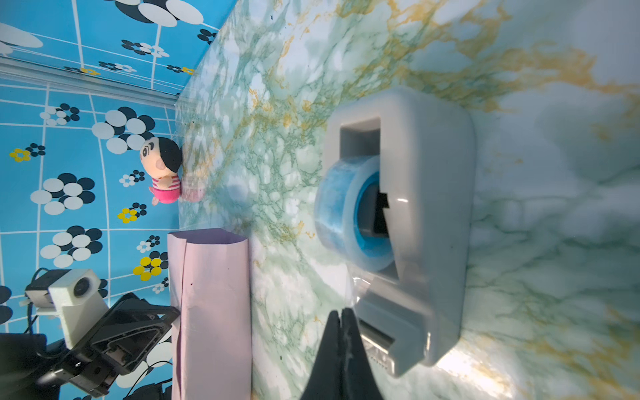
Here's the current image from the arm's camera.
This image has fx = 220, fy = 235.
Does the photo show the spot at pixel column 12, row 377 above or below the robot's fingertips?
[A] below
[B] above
[A] below
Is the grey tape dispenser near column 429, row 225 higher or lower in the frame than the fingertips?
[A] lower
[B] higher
[B] higher
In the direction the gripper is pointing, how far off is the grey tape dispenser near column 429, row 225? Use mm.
8 mm
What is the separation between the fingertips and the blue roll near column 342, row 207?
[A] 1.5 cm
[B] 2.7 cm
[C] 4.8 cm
[C] 4.8 cm
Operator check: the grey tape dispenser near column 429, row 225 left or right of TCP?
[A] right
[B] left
[A] right
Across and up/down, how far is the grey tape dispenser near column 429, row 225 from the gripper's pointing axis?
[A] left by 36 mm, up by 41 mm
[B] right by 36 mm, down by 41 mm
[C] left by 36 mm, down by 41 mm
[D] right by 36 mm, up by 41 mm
[D] right by 36 mm, up by 41 mm
